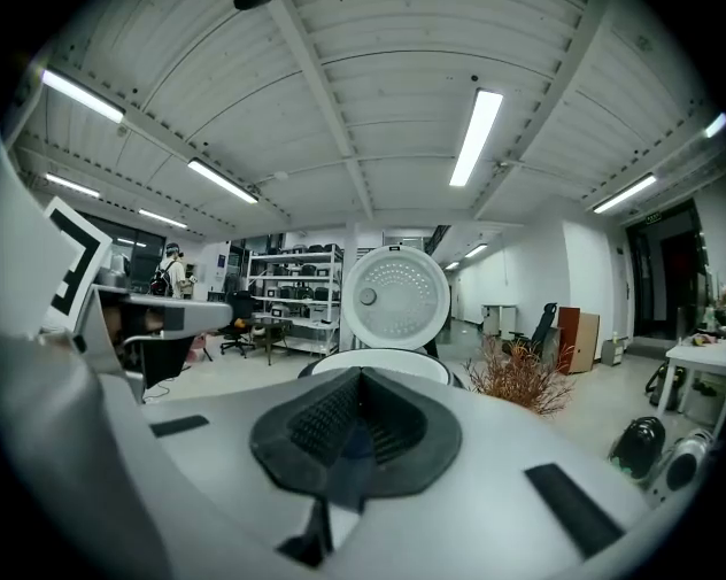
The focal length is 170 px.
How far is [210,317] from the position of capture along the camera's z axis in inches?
4.67

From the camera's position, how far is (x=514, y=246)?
10.039 ft

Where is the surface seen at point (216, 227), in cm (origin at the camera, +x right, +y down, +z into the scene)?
(-400.5, -166.3, 374.6)

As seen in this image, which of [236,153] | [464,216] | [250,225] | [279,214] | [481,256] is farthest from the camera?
[481,256]

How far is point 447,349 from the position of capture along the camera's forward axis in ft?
10.239

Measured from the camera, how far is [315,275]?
3087 millimetres

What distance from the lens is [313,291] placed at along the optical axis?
3.113 metres

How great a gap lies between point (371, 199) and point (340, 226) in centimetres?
97.6

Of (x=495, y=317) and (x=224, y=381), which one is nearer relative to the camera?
(x=224, y=381)

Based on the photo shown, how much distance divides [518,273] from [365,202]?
346.5 centimetres

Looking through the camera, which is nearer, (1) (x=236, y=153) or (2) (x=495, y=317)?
(1) (x=236, y=153)

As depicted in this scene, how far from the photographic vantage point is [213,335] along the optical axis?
3.242 m

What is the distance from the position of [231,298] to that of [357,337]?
3557mm

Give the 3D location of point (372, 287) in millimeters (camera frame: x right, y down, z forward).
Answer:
(25, -6, 447)

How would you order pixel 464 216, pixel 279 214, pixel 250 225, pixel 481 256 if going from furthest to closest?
pixel 481 256, pixel 250 225, pixel 279 214, pixel 464 216

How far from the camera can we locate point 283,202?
295.1cm

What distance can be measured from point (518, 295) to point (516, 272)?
19.99 inches

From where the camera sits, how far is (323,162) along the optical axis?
196.3cm

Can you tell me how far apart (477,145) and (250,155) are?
2.601 metres

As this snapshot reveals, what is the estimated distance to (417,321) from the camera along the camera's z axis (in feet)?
1.325

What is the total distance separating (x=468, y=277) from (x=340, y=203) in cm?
468.5

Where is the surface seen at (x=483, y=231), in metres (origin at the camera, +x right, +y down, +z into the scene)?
(2.990, -1.442, 3.674)

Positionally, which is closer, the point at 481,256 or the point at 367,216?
the point at 367,216
